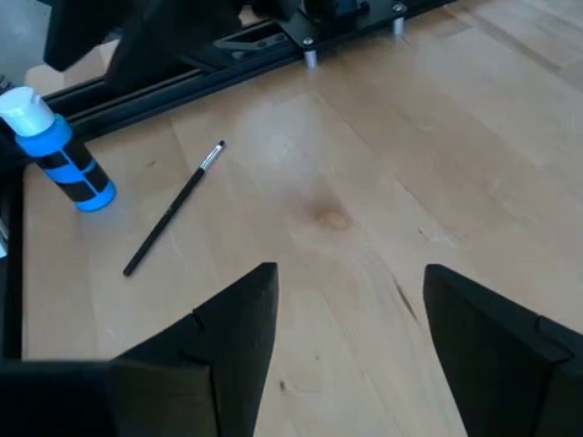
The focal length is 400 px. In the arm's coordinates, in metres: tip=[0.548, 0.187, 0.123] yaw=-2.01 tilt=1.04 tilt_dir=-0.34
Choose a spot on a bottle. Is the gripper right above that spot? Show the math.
Bottle: pixel (65, 160)
Spot straight below the gripper: (378, 403)
Gap right in the image ≈ -0.207 m
Gap up in the image ≈ 0.153 m
Image right, in the arm's axes = (cos(yaw), sin(yaw)) = (cos(-2.01), sin(-2.01)) = (-0.425, -0.905)
Image up, in the arm's axes = (-sin(yaw), cos(yaw)) = (0.905, -0.425)
Move = gap right · image right + gap up · image up = -0.207 · (-0.425, -0.905) + 0.153 · (0.905, -0.425) = (0.226, 0.122) m
Target = tip + move = (0.548, 0.187) + (0.226, 0.122) = (0.774, 0.309) m
Distance to move = √(0.226² + 0.122²) = 0.257 m
Lined up (within 0.02 m)? 0.257 ≥ 0.02, so no
